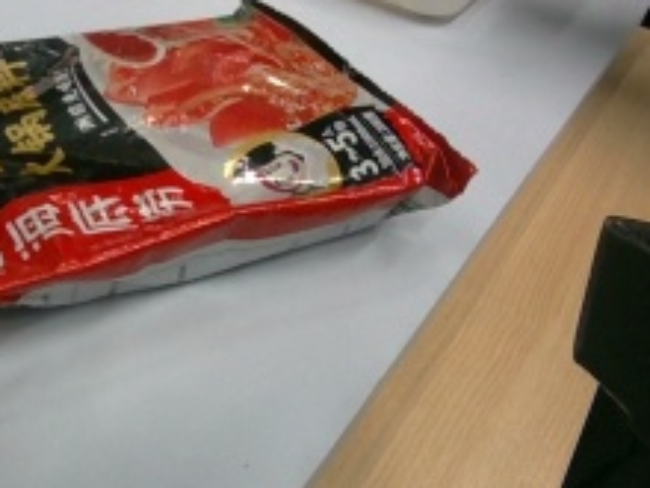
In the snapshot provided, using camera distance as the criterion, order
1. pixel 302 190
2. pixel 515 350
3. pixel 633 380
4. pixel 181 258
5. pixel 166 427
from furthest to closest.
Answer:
pixel 515 350
pixel 302 190
pixel 181 258
pixel 166 427
pixel 633 380

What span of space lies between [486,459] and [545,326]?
0.07 meters

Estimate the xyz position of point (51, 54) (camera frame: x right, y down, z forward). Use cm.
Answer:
(-11.2, -7.8, 24.7)

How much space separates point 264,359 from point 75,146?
0.10 m

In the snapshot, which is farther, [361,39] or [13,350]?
[361,39]

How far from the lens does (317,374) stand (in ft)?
0.63

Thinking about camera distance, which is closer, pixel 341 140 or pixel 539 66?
pixel 341 140

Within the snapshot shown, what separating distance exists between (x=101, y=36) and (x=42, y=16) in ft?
0.31

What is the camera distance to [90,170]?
0.20 meters

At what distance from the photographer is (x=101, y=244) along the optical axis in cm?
17.6

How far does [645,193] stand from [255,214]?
23.5cm

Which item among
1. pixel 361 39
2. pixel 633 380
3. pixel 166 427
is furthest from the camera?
pixel 361 39

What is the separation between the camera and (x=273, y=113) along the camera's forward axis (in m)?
0.23

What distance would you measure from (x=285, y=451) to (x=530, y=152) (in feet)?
0.66

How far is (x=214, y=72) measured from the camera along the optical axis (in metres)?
0.24

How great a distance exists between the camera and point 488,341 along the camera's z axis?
0.811ft

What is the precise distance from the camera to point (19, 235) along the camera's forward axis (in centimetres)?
17.5

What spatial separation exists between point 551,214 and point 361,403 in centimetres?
16.6

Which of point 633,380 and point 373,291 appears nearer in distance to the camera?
point 633,380

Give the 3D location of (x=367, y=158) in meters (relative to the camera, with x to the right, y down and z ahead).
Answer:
(0.014, -0.029, 0.222)

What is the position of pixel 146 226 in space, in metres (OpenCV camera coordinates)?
(-0.053, -0.005, 0.185)

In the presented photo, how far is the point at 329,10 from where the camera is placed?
391mm

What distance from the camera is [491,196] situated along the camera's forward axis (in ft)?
0.92
